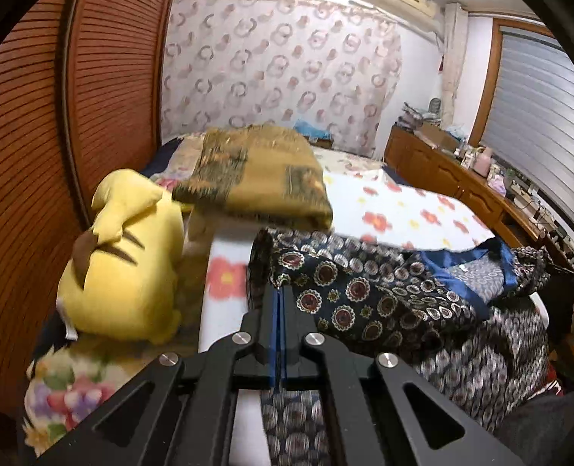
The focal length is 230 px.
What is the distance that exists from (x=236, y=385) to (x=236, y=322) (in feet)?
0.419

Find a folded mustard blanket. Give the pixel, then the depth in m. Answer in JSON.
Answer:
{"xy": [262, 178], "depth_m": 0.305}

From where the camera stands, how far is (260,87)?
1801mm

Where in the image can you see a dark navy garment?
(380,296)

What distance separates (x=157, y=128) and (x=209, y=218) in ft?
3.784

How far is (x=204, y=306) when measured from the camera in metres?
0.193

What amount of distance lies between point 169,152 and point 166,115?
1.158 meters

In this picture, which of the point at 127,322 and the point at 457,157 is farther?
the point at 457,157

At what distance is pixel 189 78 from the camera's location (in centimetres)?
162.4

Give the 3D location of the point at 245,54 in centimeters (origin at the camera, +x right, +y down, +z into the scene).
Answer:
(-34.0, -155.4, 158.1)

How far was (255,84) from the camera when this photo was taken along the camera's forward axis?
1.778 metres

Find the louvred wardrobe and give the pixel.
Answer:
(38, 133)

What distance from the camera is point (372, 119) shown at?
2081 mm

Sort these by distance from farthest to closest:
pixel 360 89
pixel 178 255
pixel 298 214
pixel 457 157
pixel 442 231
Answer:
pixel 360 89 > pixel 457 157 > pixel 178 255 > pixel 442 231 > pixel 298 214

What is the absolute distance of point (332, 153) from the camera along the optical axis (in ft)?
5.002

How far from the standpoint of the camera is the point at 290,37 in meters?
1.531

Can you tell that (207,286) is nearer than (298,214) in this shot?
Yes

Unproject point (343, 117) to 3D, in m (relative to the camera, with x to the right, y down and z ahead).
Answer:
(0.560, -1.128, 2.060)

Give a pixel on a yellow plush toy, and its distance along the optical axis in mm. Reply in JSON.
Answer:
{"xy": [121, 262], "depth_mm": 309}

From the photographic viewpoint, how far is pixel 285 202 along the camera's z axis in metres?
0.264

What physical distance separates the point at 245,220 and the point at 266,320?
0.193 metres
